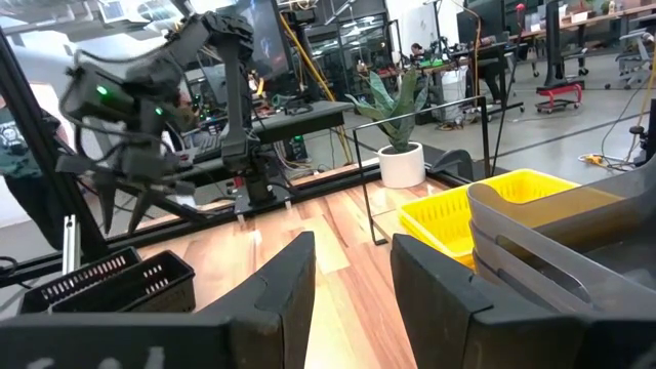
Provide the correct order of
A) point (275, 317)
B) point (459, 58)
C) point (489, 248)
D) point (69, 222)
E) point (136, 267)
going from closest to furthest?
point (275, 317), point (489, 248), point (136, 267), point (69, 222), point (459, 58)

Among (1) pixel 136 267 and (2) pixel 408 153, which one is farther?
(2) pixel 408 153

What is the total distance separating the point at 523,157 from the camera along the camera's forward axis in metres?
2.865

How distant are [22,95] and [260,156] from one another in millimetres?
430

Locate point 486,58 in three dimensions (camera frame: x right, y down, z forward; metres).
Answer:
(1.759, -1.392, 3.622)

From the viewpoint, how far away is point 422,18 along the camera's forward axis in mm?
4096

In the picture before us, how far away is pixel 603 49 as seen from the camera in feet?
14.788

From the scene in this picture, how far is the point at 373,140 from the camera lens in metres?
3.273

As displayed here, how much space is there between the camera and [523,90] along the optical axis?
14.466ft

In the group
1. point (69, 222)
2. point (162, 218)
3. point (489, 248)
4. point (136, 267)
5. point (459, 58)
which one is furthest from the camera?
point (459, 58)

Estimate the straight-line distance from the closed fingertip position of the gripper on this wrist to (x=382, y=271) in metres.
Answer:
0.345

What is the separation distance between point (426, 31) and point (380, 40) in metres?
0.575

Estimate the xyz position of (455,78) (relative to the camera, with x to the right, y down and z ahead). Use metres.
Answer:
(1.521, -1.261, 3.888)

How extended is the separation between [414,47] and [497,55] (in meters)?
0.980

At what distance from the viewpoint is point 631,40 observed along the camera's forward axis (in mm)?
3679

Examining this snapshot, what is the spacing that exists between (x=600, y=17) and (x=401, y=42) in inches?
104.47

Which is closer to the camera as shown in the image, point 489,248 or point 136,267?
point 489,248

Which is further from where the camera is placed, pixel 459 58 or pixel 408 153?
pixel 459 58

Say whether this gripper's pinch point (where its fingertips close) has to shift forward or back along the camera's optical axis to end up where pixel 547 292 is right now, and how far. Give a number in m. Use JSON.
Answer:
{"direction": "forward", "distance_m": 0.047}

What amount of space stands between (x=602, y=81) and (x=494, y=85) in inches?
63.01

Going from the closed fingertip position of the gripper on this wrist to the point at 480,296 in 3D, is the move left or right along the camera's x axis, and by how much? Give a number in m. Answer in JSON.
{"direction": "right", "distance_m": 0.019}

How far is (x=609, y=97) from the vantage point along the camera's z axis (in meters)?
4.024

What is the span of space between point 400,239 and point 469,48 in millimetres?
4166

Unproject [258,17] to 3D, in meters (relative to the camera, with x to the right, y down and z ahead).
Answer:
(-0.228, -0.565, 1.113)

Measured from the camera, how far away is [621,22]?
4326 millimetres

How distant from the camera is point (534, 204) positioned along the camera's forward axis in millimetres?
232

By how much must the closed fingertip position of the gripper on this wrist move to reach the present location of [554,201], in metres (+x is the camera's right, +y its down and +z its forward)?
(0.152, -0.007, 0.126)
